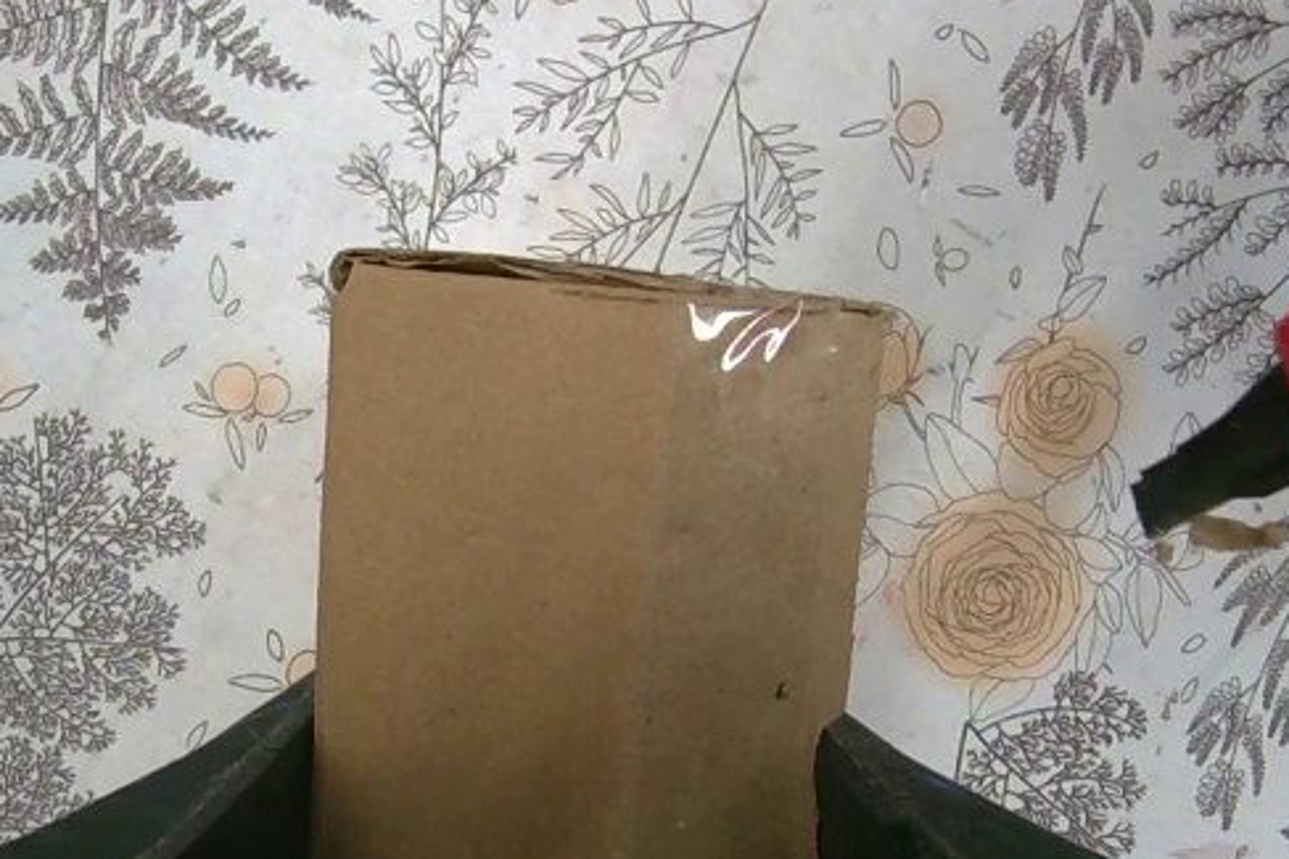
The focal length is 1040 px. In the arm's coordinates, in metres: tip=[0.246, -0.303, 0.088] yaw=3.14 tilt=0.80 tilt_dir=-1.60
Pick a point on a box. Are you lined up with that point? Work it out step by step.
Box: at (595, 479)
Spot straight below the gripper: (556, 695)
Error right in the image ≈ 0.004 m
Error up in the image ≈ 0.030 m
Image right, in the arm's axes = (cos(yaw), sin(yaw)) = (cos(3.14), sin(3.14)) = (-1.000, 0.002)
Image up, in the arm's axes = (-sin(yaw), cos(yaw)) = (-0.002, -1.000)
Move = error right × image right + error up × image up = 0.004 × (-1.000, 0.002) + 0.030 × (-0.002, -1.000) = (-0.004, -0.030) m
Target = tip + move = (0.246, -0.303) + (-0.004, -0.030) = (0.242, -0.333) m
Length of the move = √((-0.004)² + (-0.030)²) = 0.030 m
Lined up (within 0.02 m)? 0.030 ≥ 0.02, so no
